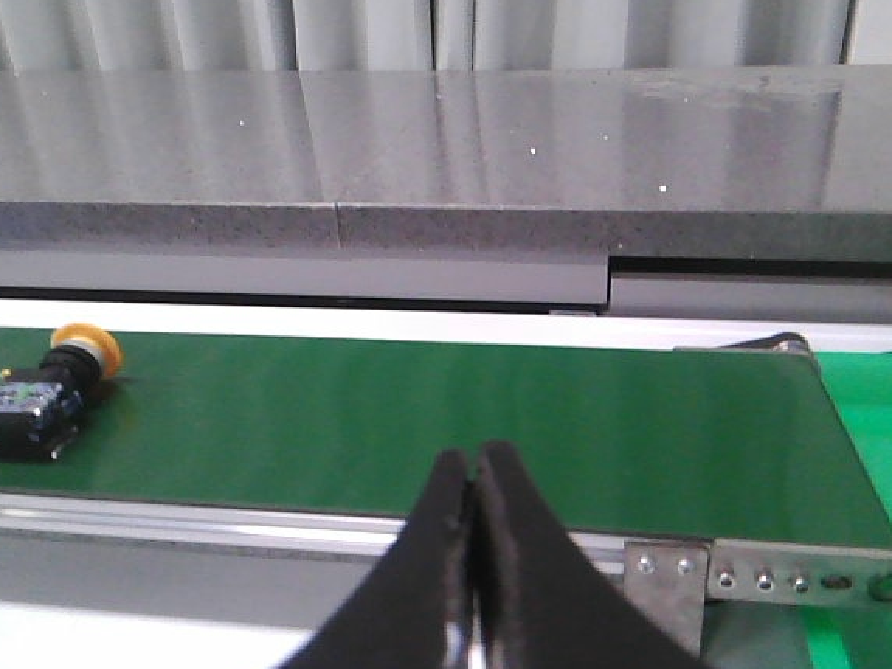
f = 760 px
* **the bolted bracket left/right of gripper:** right
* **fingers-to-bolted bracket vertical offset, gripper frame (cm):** down by 15
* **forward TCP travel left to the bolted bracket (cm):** 16
